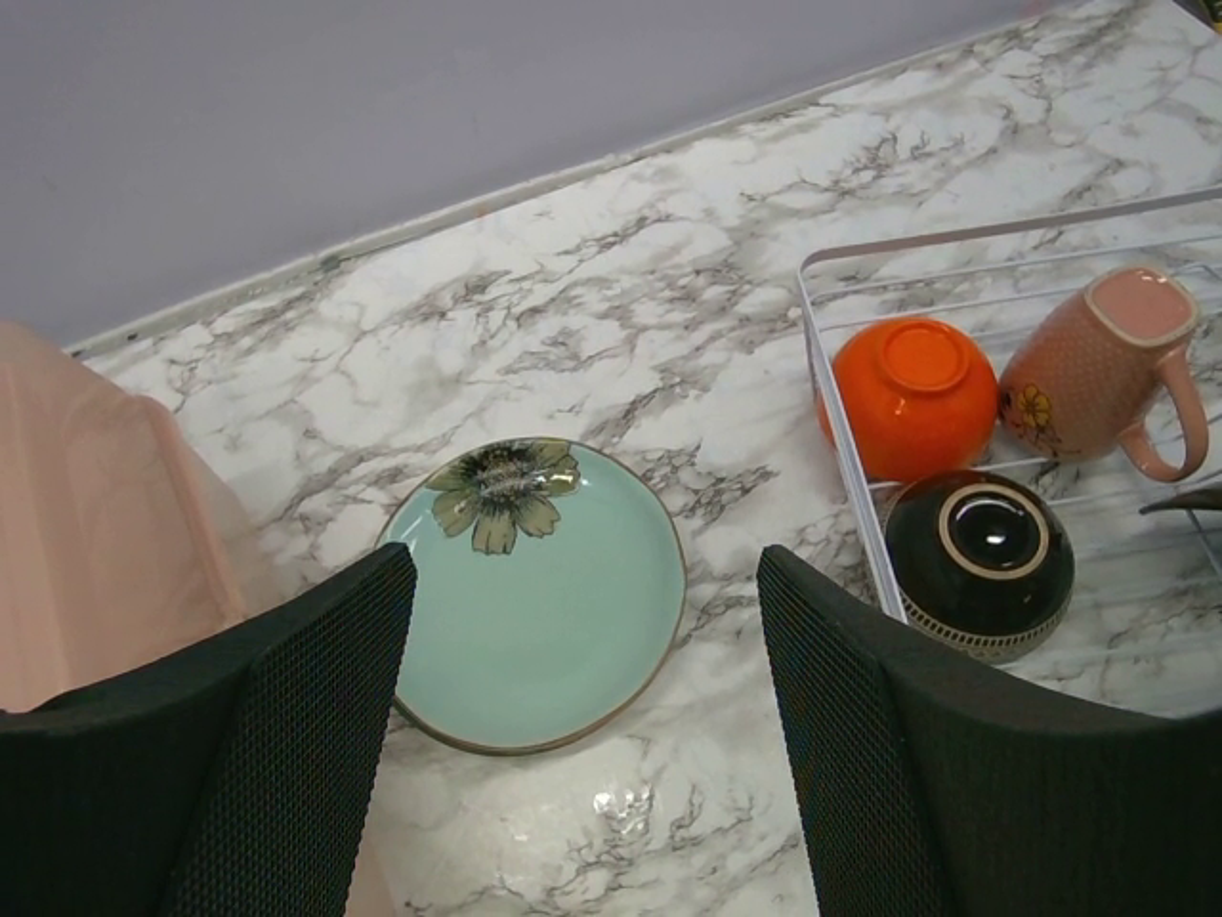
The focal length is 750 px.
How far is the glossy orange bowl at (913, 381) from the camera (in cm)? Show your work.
Real size ≈ 8.7 cm
Edge pixels: (848, 415), (993, 374)
Size in the image = sqrt((993 - 848)^2 + (415 - 374)^2) = 151 px
Distance from the camera = focal length * real size / size in the image = 750 * 8.7 / 151 = 43.2 cm
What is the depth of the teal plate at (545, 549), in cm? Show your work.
Real size ≈ 19.5 cm
Edge pixels: (520, 441), (552, 747)
Size in the image = sqrt((552 - 520)^2 + (747 - 441)^2) = 308 px
Distance from the camera = focal length * real size / size in the image = 750 * 19.5 / 308 = 47.5 cm
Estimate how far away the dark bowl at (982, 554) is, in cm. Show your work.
Real size ≈ 10.3 cm
Edge pixels: (955, 473), (1014, 658)
Size in the image = sqrt((1014 - 955)^2 + (658 - 473)^2) = 194 px
Distance from the camera = focal length * real size / size in the image = 750 * 10.3 / 194 = 39.8 cm
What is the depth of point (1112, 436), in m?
0.43
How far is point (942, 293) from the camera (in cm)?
56.0
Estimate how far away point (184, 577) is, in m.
0.36
